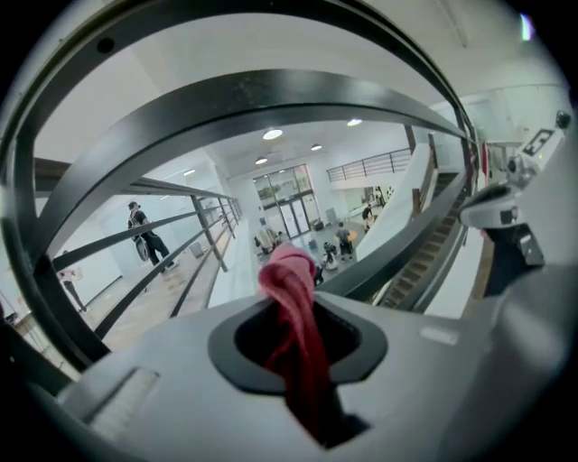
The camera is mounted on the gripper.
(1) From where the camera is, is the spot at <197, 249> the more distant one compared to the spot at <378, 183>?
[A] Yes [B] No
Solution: [B] No
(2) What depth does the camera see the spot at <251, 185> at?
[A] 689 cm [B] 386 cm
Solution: [A] 689 cm
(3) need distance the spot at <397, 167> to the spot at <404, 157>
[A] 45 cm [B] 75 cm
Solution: [A] 45 cm
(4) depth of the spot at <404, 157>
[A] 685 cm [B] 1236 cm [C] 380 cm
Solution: [C] 380 cm
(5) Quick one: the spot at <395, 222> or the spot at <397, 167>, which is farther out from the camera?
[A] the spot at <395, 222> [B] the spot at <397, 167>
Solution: [B] the spot at <397, 167>
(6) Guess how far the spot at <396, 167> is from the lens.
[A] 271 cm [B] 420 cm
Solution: [B] 420 cm
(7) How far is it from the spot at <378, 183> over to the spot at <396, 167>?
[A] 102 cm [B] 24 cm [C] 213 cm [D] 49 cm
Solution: [A] 102 cm
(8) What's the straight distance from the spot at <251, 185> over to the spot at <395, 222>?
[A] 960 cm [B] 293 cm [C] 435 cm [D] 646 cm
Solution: [D] 646 cm
